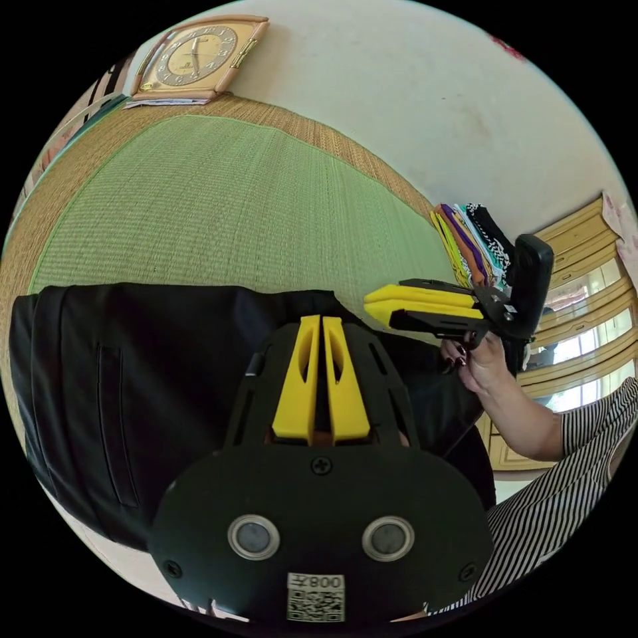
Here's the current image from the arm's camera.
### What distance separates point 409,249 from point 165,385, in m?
approx. 0.670 m

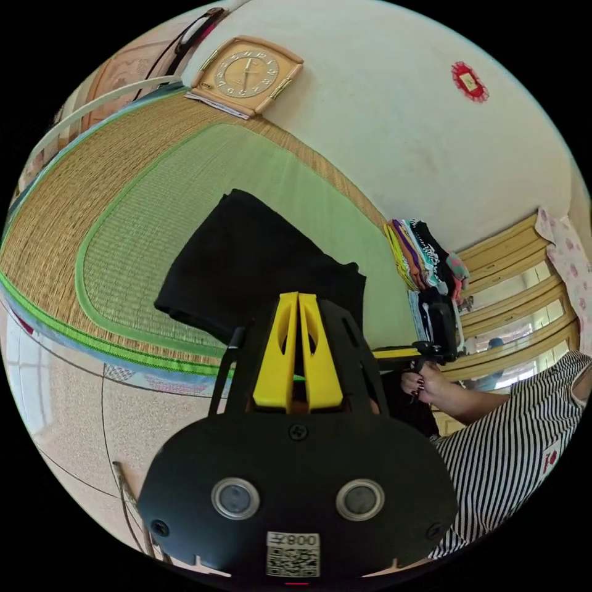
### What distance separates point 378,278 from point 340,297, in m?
approx. 0.412 m

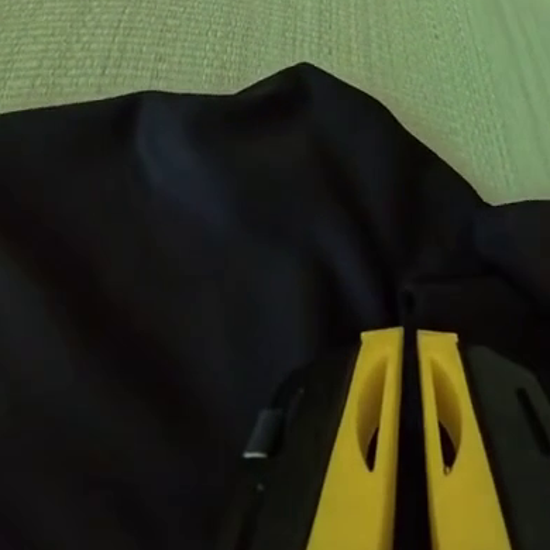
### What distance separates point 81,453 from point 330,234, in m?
approx. 0.206 m

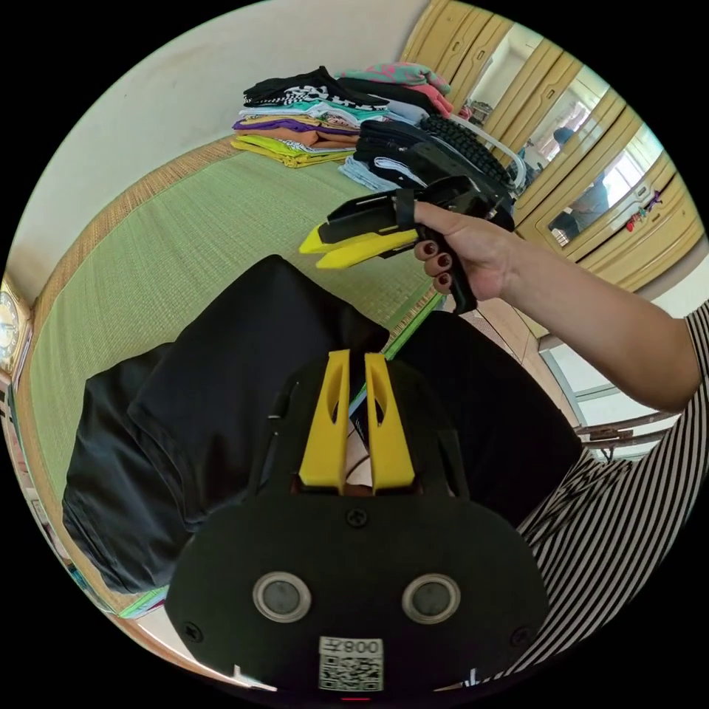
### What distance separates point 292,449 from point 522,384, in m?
approx. 0.363 m

